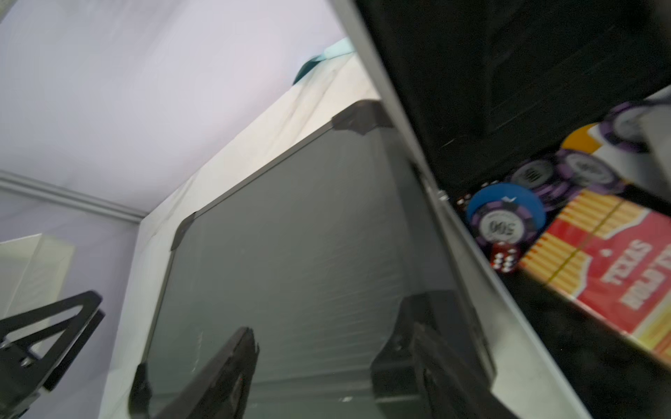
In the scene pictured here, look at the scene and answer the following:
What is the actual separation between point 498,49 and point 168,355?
37.7 centimetres

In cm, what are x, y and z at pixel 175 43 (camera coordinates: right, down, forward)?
(-26.6, -25.8, 39.9)

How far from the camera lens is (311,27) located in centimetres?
41.9

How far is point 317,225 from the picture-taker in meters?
0.19

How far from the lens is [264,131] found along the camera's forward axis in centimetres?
49.3

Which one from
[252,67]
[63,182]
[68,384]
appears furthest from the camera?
[63,182]

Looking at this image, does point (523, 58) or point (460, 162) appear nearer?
point (523, 58)

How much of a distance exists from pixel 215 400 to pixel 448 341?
0.10 m

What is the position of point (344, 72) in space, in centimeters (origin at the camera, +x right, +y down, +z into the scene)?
(2.2, -21.4, 40.5)

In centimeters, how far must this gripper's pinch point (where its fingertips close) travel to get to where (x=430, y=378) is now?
3.6

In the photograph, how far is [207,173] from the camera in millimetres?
579

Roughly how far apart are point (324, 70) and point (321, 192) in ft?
1.08

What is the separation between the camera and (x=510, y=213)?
17.4 cm

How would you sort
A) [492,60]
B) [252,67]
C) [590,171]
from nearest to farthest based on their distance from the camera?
[492,60]
[590,171]
[252,67]

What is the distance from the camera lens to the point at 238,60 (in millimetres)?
438

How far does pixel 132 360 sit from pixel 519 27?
2.462 ft

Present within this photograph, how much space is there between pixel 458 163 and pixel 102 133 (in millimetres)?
676

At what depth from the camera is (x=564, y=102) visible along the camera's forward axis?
171mm

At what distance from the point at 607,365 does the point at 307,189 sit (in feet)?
0.74

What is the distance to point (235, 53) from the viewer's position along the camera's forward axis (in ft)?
1.40

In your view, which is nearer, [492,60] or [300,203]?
[492,60]

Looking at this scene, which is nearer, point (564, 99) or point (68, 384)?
point (564, 99)

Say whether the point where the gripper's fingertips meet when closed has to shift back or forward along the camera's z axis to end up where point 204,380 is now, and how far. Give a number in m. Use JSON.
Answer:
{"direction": "back", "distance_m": 0.028}

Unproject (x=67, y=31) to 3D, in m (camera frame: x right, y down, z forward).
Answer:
(-0.410, -0.252, 0.363)

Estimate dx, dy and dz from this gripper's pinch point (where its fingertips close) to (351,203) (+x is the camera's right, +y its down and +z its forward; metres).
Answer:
(0.015, -0.053, 0.085)

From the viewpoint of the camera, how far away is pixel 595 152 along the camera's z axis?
170 mm

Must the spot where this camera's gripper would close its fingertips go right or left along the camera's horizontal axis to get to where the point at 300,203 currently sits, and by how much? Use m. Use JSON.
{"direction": "left", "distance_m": 0.028}
